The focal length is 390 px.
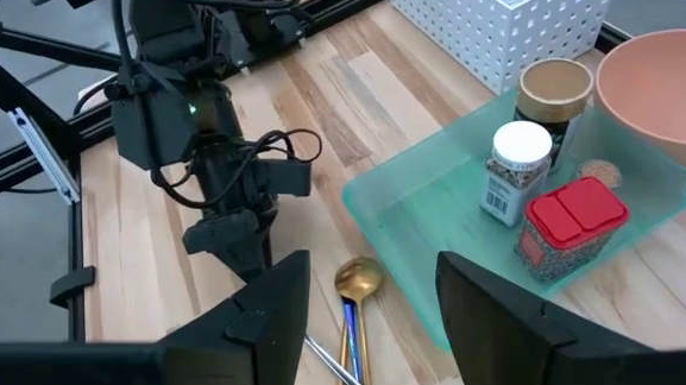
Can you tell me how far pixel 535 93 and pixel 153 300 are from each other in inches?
18.14

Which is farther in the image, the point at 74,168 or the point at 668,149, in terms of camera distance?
the point at 74,168

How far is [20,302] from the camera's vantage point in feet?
5.115

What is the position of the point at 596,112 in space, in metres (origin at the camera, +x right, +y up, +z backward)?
(0.244, 0.077, -0.375)

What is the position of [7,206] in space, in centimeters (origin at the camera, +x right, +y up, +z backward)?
(-169.0, -6.9, -191.9)

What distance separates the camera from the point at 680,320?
324mm

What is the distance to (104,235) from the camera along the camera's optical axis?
1.716ft

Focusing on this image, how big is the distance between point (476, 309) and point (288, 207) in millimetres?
410

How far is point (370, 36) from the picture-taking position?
63.0 centimetres

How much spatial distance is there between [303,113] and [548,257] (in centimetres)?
37.5

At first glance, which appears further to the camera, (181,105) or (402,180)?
(402,180)

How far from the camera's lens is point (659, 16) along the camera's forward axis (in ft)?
5.697

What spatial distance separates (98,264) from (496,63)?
561mm

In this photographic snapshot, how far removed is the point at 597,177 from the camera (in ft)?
1.148

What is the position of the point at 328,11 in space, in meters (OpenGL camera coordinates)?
(-0.025, 0.311, -0.670)

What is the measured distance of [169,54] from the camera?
331 mm

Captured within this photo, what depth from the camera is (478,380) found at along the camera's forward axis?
8.1 cm

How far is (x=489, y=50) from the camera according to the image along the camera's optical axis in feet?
1.527

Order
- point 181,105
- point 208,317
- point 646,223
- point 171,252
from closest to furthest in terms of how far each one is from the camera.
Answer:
point 208,317
point 181,105
point 646,223
point 171,252

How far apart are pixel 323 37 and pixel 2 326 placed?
176.6 centimetres

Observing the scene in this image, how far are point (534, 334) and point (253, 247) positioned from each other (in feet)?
1.080

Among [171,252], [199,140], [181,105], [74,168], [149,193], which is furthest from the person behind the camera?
[74,168]

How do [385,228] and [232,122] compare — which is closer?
[232,122]
